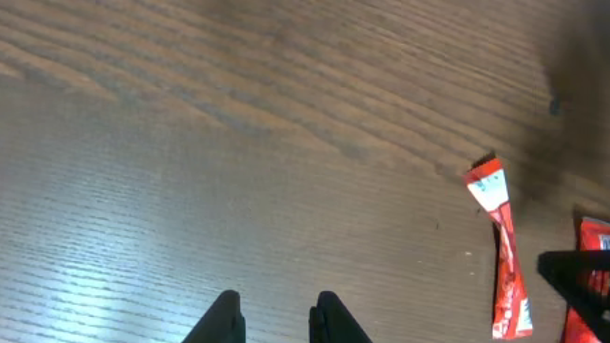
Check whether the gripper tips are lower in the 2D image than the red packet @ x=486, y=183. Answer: yes
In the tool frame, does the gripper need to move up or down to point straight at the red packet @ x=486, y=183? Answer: down
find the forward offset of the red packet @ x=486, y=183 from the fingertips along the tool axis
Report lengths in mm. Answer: 242
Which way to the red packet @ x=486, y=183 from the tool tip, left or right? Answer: right
